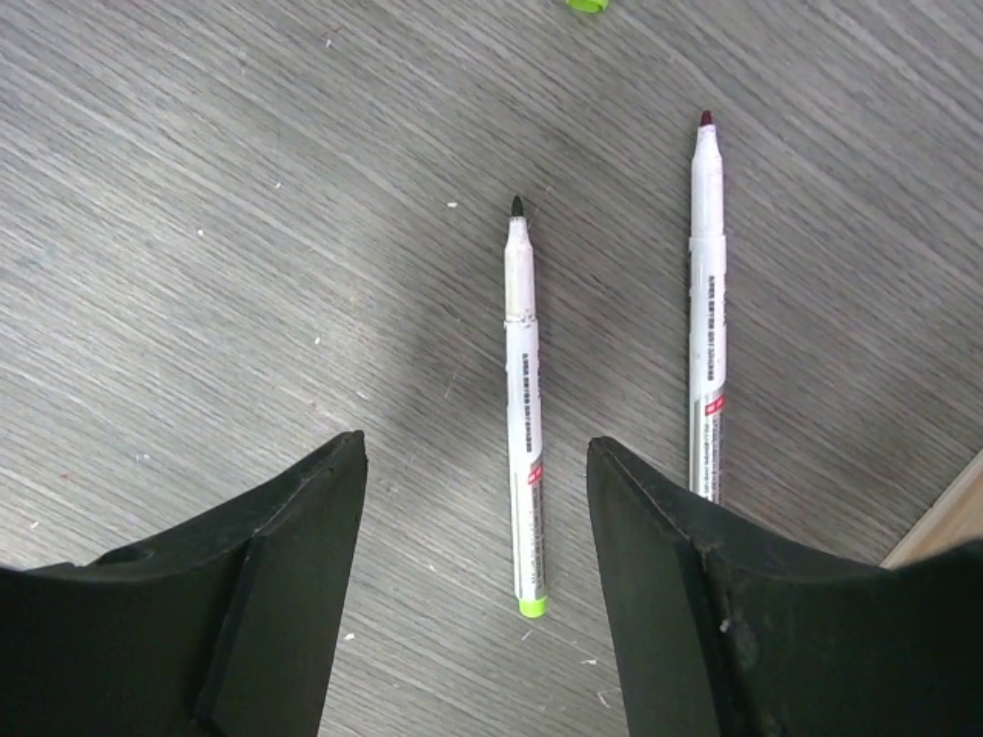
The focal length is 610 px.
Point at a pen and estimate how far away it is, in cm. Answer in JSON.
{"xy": [519, 275], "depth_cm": 17.1}
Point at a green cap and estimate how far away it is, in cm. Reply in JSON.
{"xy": [533, 610], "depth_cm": 19.9}
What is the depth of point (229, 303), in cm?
18.1
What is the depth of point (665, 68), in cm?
16.2
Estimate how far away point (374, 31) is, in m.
0.160
